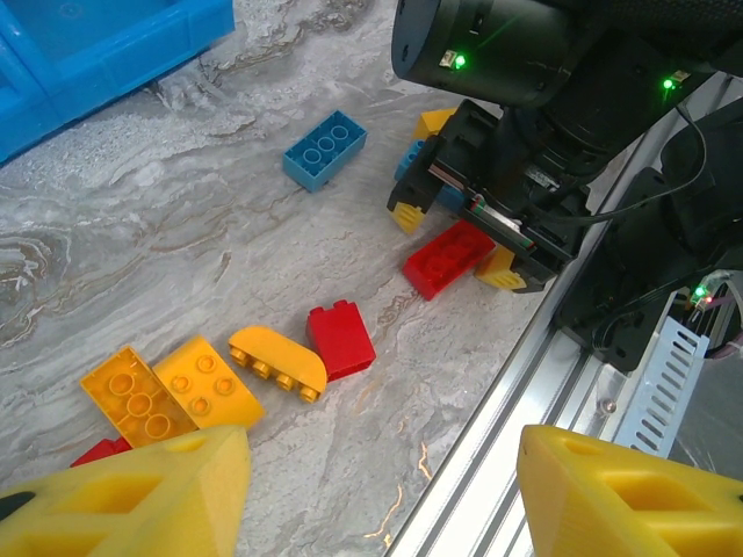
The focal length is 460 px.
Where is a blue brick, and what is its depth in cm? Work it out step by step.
Pixel: (329, 147)
Edge pixels: (292, 179), (356, 123)
Size in the image = √((356 − 292)² + (179 − 123)²) = 85 px
Physical size ≈ 6.8 cm
Depth = focal length × physical size / size in the image = 460 × 6.8 / 85 = 36.8 cm
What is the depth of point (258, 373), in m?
0.290
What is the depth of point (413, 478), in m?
0.284
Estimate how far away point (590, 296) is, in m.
0.351
